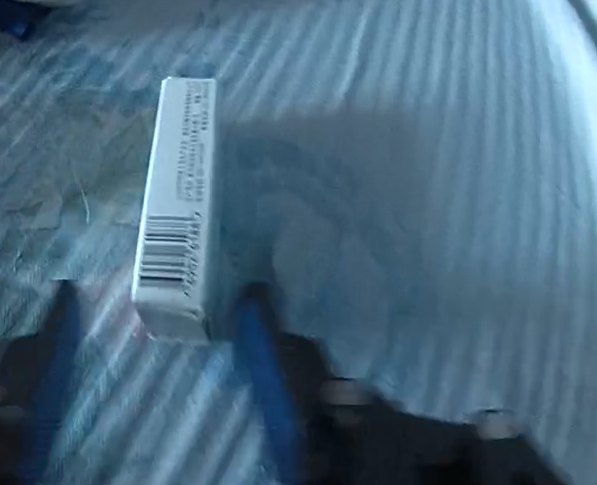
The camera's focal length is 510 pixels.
Need to know if pixel 46,148 is further from the camera than pixel 376,105. Reply YES or NO.
NO.
Need to know if pixel 158,412 is further from the camera than pixel 303,17. Reply YES or NO.
NO.
i need the depth for pixel 36,122
[metres] Answer in a sentence.
From where the picture was taken, pixel 36,122 is about 0.157 meters away.
depth from camera for pixel 444,337
[metres] Answer in a sentence.
The camera sees pixel 444,337 at a depth of 0.142 meters.
Report the point-to-point distance between pixel 217,276 and pixel 444,337. [metres] Answer in a sentence.
In the real scene, pixel 217,276 and pixel 444,337 are separated by 0.067 meters, point to point.
How far is pixel 46,148 located from pixel 303,17? [metres] Answer in a sentence.
Pixel 46,148 and pixel 303,17 are 0.118 meters apart.
